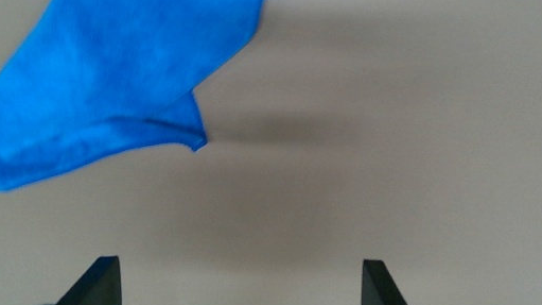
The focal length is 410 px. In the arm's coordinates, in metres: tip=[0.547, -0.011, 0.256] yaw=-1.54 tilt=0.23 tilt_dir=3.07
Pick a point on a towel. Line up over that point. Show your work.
Towel: at (105, 75)
Spot straight below the gripper: (264, 91)
Error right in the image ≈ -0.153 m
Error up in the image ≈ 0.019 m
Image right, in the arm's axes = (cos(yaw), sin(yaw)) = (cos(-1.54), sin(-1.54)) = (0.031, -1.000)
Image up, in the arm's axes = (-sin(yaw), cos(yaw)) = (1.000, 0.031)
Move = error right × image right + error up × image up = -0.153 × (0.031, -1.000) + 0.019 × (1.000, 0.031) = (0.014, 0.154) m
Target = tip + move = (0.547, -0.011) + (0.014, 0.154) = (0.561, 0.143) m
Length of the move = √(0.014² + 0.154²) = 0.155 m
Lined up before the move (within 0.02 m)? 0.155 ≥ 0.02, so no
